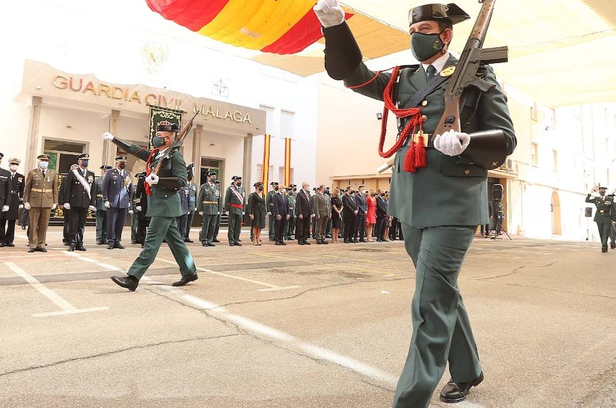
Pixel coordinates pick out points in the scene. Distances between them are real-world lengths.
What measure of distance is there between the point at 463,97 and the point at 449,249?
0.69 m

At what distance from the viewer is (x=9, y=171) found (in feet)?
29.1

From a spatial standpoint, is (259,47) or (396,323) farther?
(259,47)

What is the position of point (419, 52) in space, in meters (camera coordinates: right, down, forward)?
(0.54, -0.74, 2.15)

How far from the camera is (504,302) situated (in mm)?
4892

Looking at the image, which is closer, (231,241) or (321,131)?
(231,241)

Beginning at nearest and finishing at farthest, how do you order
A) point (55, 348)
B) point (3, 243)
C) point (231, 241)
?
point (55, 348)
point (3, 243)
point (231, 241)

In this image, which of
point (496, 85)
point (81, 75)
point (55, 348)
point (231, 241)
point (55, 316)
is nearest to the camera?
point (496, 85)

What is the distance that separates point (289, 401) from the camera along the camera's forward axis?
2.30 meters

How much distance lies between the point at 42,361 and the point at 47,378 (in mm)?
308

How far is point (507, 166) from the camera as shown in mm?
25735

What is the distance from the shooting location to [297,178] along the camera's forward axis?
25.1 meters

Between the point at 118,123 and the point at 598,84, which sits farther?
the point at 118,123

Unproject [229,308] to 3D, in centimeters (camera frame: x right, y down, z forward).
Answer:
(-73, 96, 430)

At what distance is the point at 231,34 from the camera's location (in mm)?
10445

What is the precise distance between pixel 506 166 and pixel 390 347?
24.9 m

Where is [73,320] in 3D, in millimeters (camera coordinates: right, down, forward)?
(-1881, 923, 3742)

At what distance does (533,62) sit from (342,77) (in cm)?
1126

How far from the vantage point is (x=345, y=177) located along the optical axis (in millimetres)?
27842

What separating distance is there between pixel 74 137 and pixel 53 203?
10471 millimetres

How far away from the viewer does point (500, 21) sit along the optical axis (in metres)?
9.40

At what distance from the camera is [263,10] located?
9726 mm

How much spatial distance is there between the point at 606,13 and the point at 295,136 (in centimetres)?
1763
